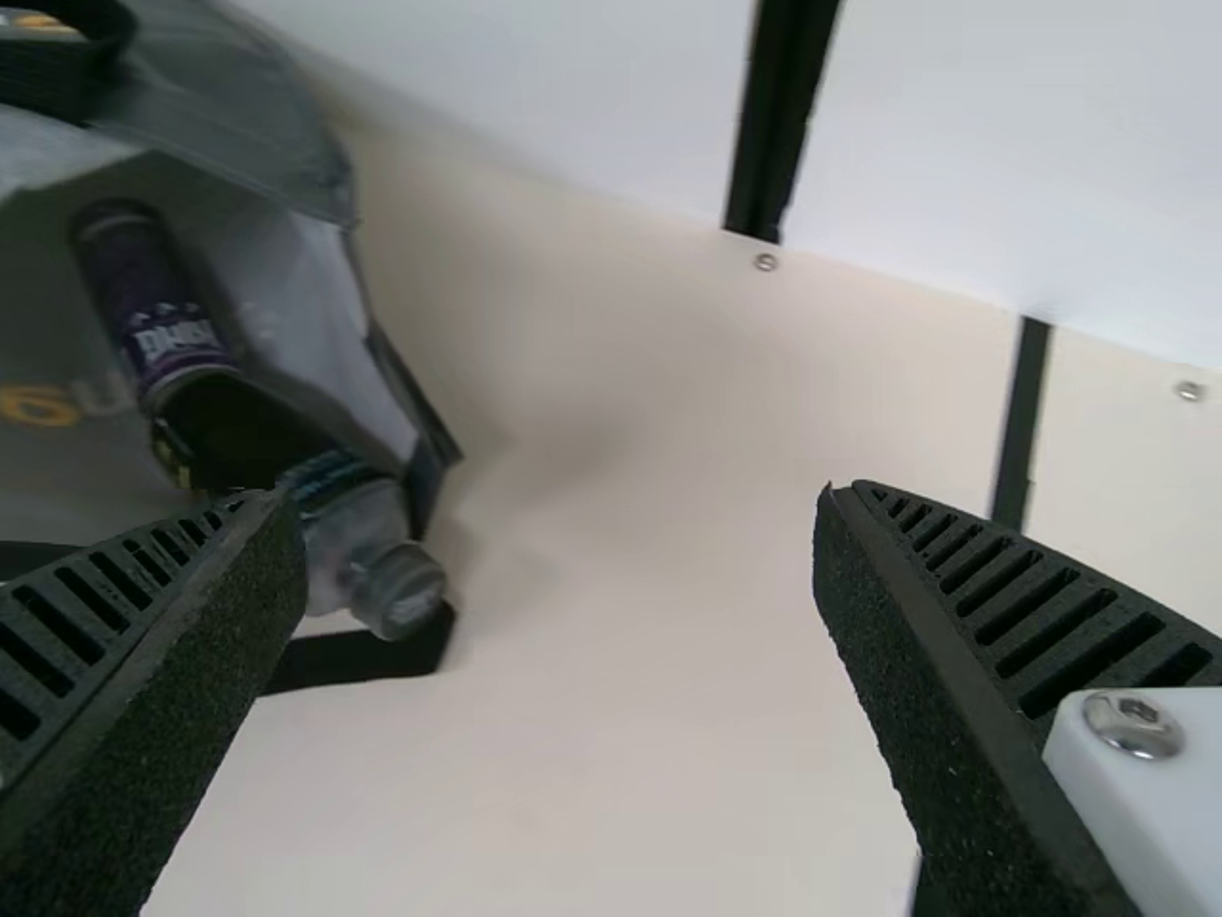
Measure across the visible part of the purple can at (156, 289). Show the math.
Physical span: about 4.9 cm
Endpoints: (102, 315), (188, 275)
Span in pixels = sqrt((188 - 102)^2 + (315 - 275)^2) = 95 px
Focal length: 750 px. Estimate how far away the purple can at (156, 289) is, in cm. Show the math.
Depth = focal length * physical span / span in pixels = 750 * 4.9 / 95 = 38.7 cm
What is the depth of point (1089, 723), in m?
0.062
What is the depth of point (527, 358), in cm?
44.4
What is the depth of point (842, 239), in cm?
46.7
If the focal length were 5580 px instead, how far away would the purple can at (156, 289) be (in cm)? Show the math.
Depth = focal length * physical span / span in pixels = 5580 * 4.9 / 95 = 287.8 cm
